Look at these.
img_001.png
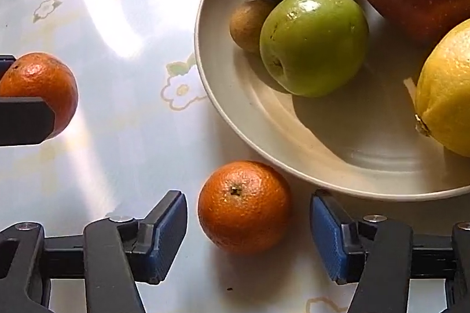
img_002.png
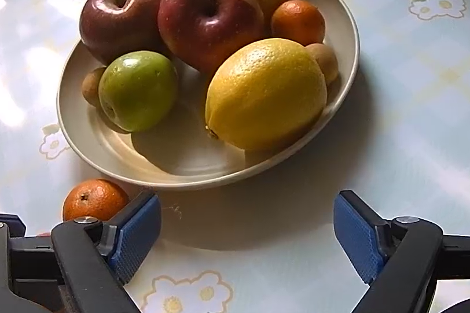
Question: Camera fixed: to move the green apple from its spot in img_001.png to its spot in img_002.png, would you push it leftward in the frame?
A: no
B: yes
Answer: B

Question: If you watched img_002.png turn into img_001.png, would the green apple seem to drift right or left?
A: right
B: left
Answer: A

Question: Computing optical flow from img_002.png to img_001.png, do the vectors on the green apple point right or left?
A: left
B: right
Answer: B

